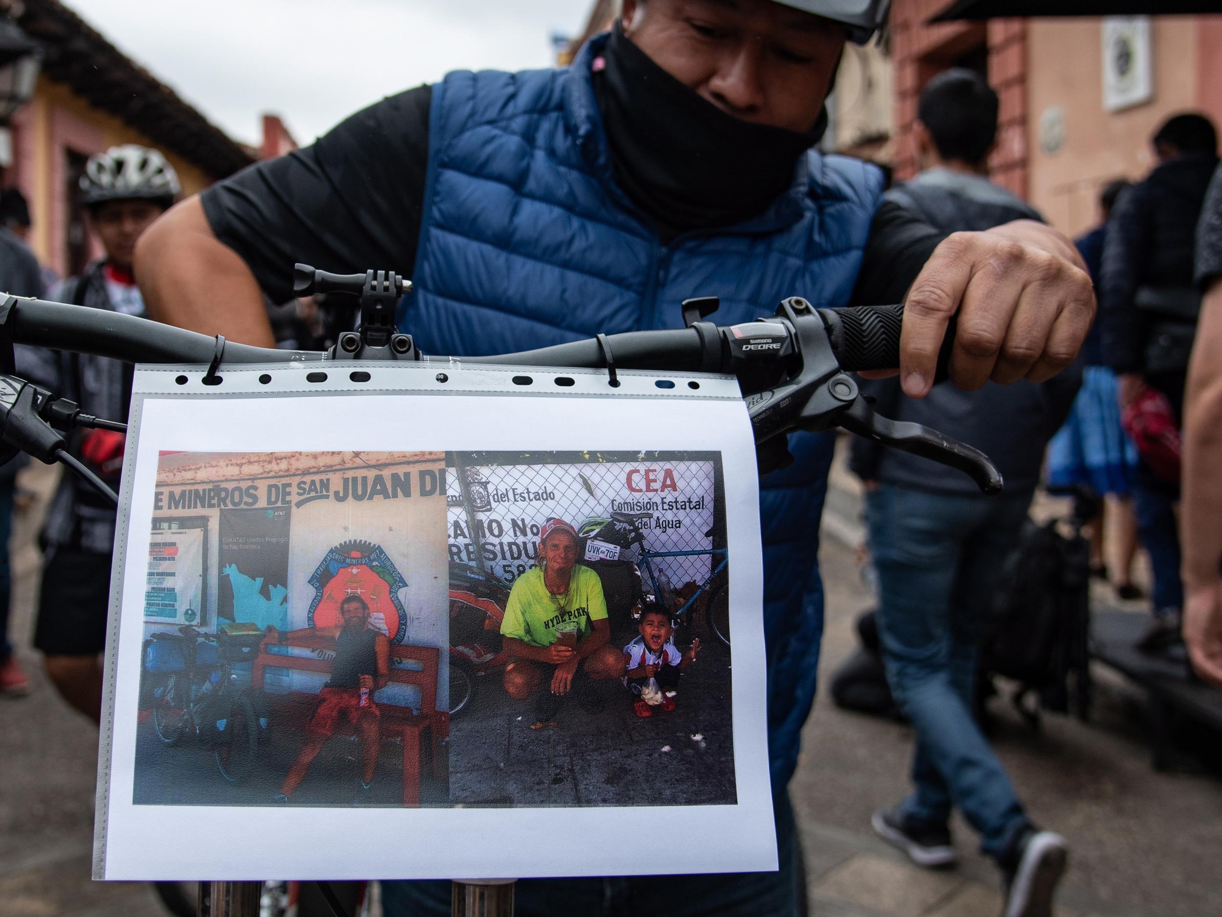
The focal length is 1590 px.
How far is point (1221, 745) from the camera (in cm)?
376.5
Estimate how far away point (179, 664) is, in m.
1.20
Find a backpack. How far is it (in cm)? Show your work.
Location: (1044, 621)
Edge pixels: (1036, 724), (1046, 524)
Size in the image = sqrt((1046 - 1036)^2 + (724 - 524)^2) = 200 px
Actual size ≈ 45.9 cm
Depth = focal length * actual size / size in the image = 1590 * 45.9 / 200 = 364.9 cm
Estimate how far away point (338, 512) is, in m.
1.21
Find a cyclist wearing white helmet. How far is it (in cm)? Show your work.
Location: (97, 394)
Edge pixels: (67, 697), (131, 145)
Size in the image = sqrt((131 - 67)^2 + (697 - 145)^2) = 556 px
Actual size ≈ 104.5 cm
Depth = focal length * actual size / size in the image = 1590 * 104.5 / 556 = 298.8 cm
